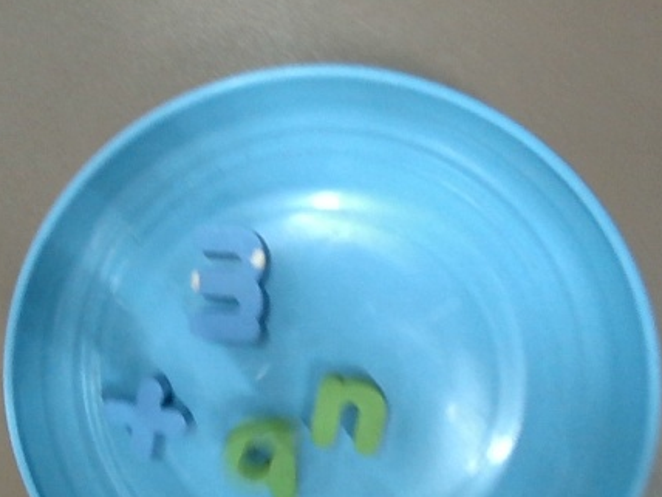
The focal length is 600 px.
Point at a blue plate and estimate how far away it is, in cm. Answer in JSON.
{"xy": [449, 268], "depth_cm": 19.1}
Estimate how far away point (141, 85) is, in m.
0.195
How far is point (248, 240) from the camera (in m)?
0.192
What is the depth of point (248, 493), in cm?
21.5
